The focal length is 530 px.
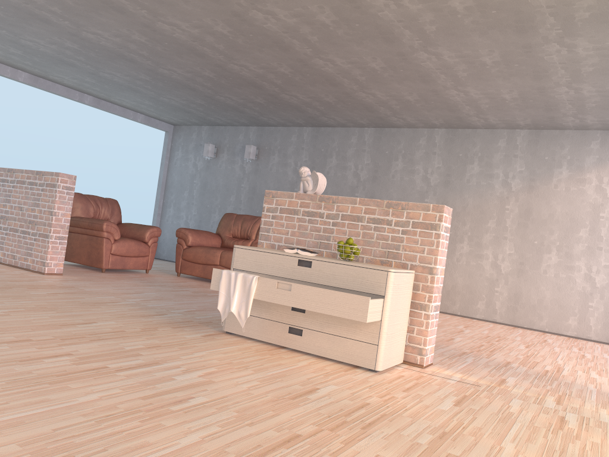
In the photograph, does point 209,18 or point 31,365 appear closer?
point 31,365

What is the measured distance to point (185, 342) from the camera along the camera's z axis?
10.5ft

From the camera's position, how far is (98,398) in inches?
79.9

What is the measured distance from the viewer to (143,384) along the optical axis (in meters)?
2.27

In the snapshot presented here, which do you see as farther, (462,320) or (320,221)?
(462,320)

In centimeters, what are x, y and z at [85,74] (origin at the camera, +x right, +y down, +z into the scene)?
(-285, -201, 688)

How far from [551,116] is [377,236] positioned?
3.52 metres

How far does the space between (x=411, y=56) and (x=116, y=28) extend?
9.20ft

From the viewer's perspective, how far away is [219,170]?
29.8ft

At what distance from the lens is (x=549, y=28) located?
383 centimetres

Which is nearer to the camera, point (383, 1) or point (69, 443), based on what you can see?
point (69, 443)

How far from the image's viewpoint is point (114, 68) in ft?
21.1

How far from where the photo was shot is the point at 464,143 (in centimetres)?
703

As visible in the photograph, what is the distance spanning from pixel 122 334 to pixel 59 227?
2.78 metres

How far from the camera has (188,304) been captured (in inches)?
186

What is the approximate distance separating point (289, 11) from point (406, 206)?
1.85 meters

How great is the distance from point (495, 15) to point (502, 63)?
946mm

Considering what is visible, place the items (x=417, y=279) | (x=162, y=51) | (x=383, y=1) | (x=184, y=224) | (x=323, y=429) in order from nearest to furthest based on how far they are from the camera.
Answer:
(x=323, y=429) → (x=417, y=279) → (x=383, y=1) → (x=162, y=51) → (x=184, y=224)

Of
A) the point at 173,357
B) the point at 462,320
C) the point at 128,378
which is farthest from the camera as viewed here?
the point at 462,320

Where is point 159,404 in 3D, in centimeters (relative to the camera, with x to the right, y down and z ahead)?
(-57, 69, 206)

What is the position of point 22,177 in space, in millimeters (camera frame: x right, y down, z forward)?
(-3048, -557, 5709)

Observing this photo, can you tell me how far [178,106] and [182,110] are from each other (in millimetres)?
211

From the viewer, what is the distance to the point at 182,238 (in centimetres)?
704
